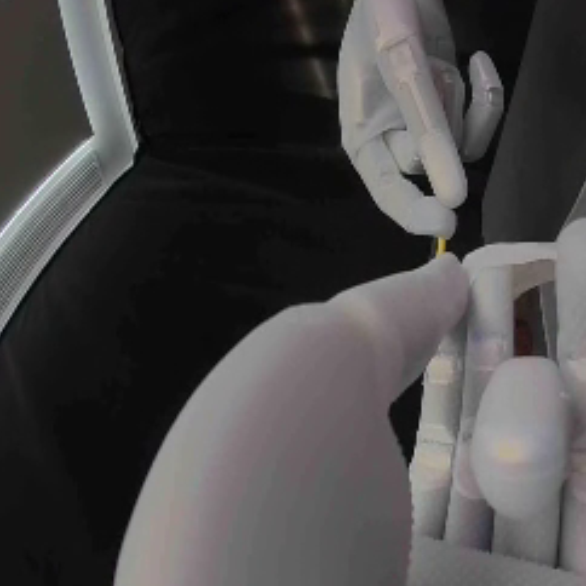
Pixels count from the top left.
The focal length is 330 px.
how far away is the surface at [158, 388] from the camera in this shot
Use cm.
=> ~89.4 cm
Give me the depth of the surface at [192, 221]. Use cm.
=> ~119.7 cm
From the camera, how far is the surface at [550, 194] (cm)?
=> ~29.4 cm
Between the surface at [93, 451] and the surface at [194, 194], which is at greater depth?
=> the surface at [194, 194]
